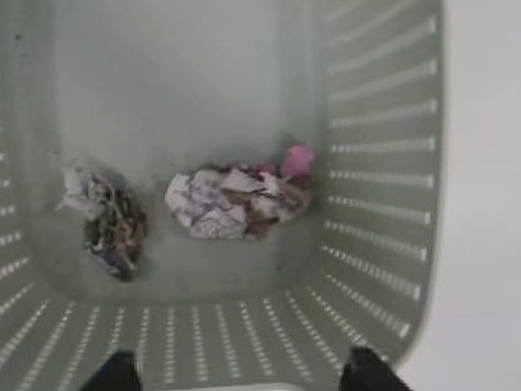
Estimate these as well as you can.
Prompt: Hey, is the sage-green basket at 151,337 within 0.2 metres of your fingertips right now? True or false?
Response: true

Prompt: Along the approach axis, how far is the pink sharpener at 298,161 ahead of the jaws, in metres?
Response: 0.143 metres

Prompt: which way to nudge the arm for the pink sharpener at 298,161, left or right
Response: right

